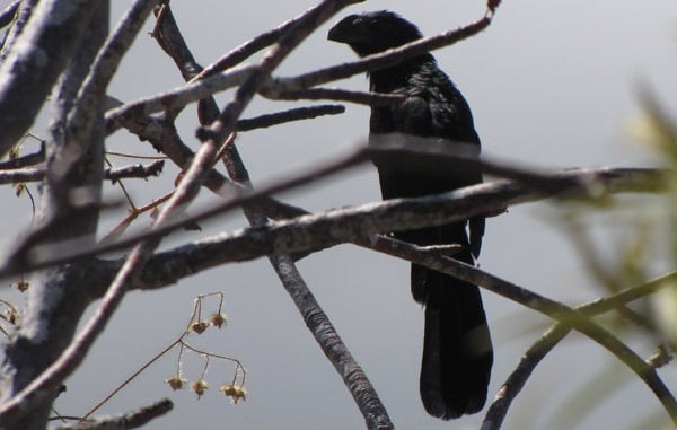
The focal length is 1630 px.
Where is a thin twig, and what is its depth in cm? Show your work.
Pixel: (288, 116)
Opposite edges: (236, 125), (344, 107)
Span in pixels = √((344 - 236)² + (125 - 107)²) = 109 px
Physical span ≈ 7.8 cm
Distance = focal length · physical span / span in pixels = 1630 · 7.8 / 109 = 116.6 cm
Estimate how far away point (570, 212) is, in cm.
83.2
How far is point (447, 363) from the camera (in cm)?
172.1
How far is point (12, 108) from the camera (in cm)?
93.5
